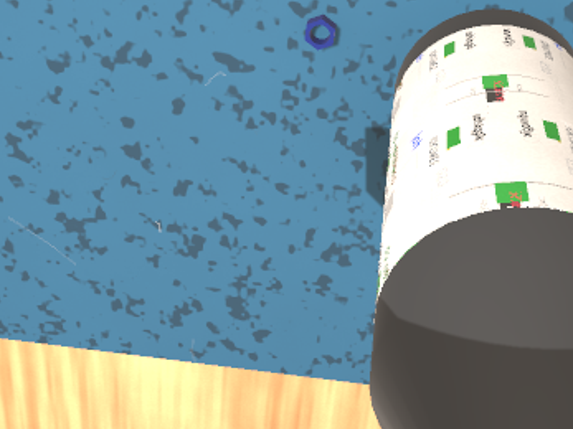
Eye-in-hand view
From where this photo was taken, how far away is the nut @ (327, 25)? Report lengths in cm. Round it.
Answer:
29
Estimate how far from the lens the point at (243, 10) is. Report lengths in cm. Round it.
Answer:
29
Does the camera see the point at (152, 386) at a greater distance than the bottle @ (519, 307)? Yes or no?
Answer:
Yes
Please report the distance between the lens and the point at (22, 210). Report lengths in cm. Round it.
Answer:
35
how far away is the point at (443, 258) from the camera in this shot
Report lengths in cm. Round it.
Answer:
18
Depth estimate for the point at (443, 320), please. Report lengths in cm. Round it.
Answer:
17
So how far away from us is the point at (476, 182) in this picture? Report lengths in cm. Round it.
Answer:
19
